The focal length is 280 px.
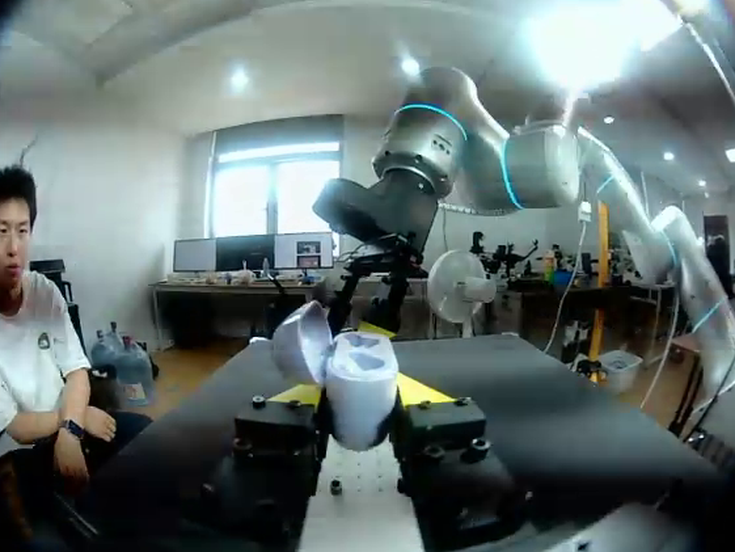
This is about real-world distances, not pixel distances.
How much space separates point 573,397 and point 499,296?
1.423 metres

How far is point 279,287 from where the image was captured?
1.503m

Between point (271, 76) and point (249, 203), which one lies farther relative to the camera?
point (249, 203)

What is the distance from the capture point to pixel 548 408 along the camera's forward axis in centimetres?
29.7

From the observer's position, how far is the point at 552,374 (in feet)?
1.304

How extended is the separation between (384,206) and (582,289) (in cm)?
175.8

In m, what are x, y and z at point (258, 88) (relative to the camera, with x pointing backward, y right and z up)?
(-2.038, -1.027, 1.792)

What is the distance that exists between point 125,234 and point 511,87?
4049 mm

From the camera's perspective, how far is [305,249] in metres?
2.485

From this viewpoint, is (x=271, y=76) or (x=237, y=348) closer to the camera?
(x=271, y=76)

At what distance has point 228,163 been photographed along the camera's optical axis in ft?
9.386

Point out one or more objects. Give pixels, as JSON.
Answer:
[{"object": "case", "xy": [360, 369]}]

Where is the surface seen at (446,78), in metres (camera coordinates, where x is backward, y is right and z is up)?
(-0.274, 0.102, 0.251)

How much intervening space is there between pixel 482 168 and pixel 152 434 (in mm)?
536

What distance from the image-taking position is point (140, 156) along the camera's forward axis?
183.7 centimetres

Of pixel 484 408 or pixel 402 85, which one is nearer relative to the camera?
pixel 484 408

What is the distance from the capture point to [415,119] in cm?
26.3

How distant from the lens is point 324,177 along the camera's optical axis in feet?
9.499
